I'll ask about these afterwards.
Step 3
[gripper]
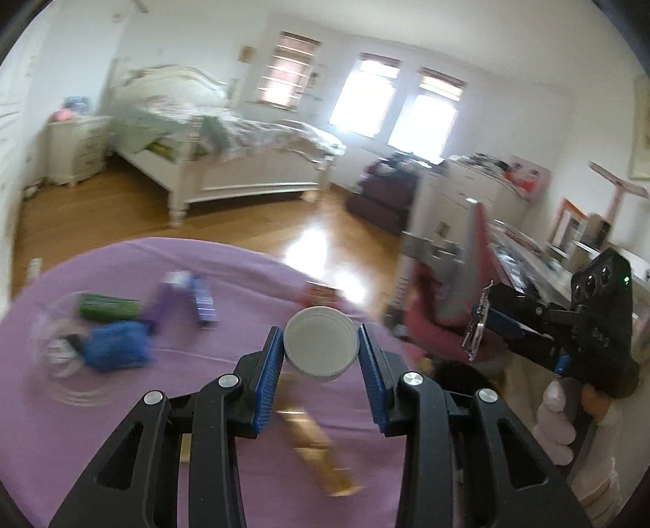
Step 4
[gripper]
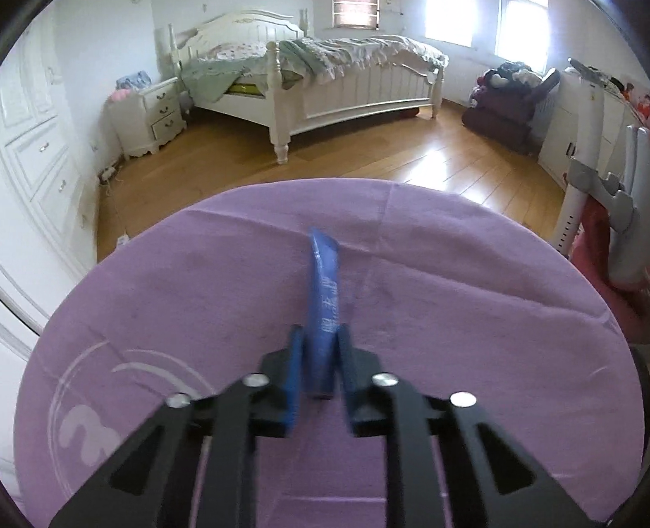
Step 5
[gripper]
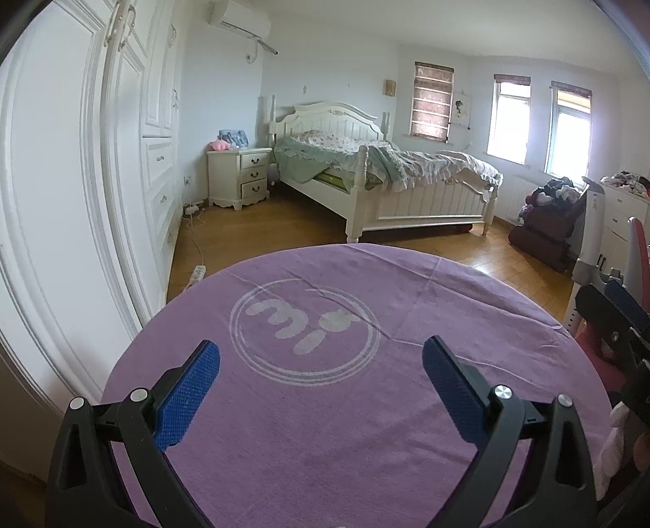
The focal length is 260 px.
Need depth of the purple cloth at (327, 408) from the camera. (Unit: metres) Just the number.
0.17

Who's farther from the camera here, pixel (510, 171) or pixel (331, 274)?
pixel (510, 171)

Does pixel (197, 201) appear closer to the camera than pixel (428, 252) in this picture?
No.

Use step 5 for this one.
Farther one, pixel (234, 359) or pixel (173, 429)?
pixel (234, 359)

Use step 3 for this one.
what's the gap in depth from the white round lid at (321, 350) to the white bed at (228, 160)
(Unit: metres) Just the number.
1.32

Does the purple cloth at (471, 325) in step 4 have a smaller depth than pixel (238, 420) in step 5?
Yes.

